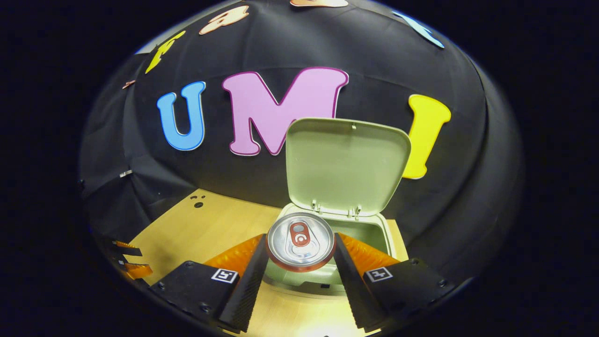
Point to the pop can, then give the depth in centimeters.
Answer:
[300, 241], 10.3 centimeters

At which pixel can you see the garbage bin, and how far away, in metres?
(374, 234), 0.257 metres

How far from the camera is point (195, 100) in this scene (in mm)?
362

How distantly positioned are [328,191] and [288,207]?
87mm

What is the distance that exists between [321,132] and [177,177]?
90.9 cm

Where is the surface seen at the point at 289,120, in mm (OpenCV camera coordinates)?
(-27, -156, 372)

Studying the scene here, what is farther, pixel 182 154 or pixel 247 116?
pixel 182 154

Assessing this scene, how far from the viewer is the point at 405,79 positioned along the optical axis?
0.232 m

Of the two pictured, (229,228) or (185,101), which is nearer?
(185,101)

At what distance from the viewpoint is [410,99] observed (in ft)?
0.851

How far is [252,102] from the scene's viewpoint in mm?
355

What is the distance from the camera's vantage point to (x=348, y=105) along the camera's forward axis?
31.8 cm

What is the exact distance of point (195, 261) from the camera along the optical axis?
1.092 ft

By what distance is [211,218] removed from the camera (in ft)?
1.845

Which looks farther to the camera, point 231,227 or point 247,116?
point 231,227

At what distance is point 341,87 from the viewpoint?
0.963ft

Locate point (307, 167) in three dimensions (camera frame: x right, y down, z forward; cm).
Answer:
(1.1, -1.0, 23.4)

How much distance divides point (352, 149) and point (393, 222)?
629mm

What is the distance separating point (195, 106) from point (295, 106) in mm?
362
